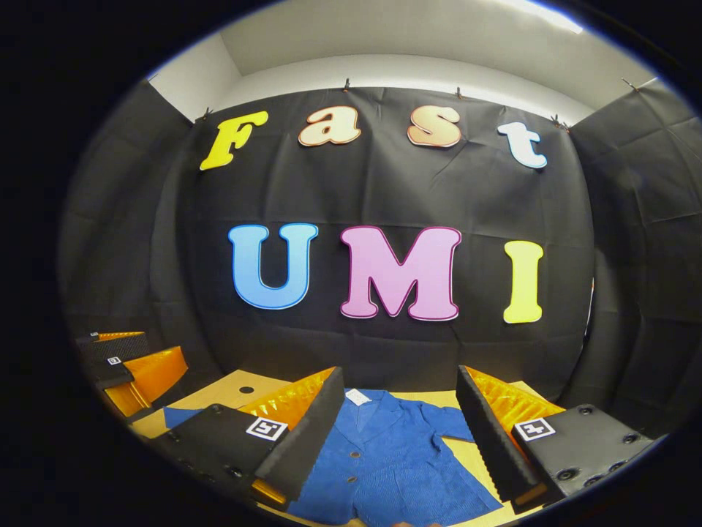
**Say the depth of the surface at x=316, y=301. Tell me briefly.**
That's 0.710 m.

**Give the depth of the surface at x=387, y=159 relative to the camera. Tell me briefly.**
0.719 m.

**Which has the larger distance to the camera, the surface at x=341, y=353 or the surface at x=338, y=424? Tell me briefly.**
It would be the surface at x=341, y=353.

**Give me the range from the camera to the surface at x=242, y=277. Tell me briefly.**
Maybe 0.733 m.

